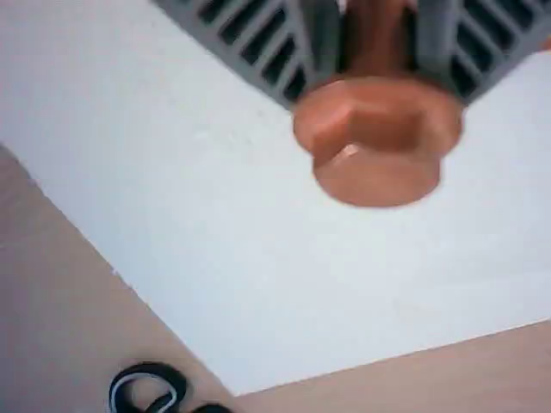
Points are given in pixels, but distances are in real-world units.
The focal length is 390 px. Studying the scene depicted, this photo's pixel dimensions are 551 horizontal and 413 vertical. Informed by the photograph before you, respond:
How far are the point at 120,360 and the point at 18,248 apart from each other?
0.100 meters

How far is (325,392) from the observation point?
0.857 feet

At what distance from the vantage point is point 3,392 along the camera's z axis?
21.9cm

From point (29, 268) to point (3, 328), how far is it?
0.039 m

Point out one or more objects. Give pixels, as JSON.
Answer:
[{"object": "copper bolt", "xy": [379, 138]}]

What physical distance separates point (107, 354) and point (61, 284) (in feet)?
0.180

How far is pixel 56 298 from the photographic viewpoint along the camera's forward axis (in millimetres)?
248

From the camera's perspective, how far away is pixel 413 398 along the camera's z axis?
0.263 m

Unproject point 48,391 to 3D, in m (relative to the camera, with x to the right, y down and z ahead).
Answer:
(-0.132, 0.108, 0.226)

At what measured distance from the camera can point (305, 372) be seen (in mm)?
263

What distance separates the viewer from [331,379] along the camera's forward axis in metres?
0.264

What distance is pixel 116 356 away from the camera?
240 mm

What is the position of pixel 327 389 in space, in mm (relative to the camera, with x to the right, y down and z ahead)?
(35, 123, 262)

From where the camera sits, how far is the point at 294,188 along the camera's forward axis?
216 millimetres
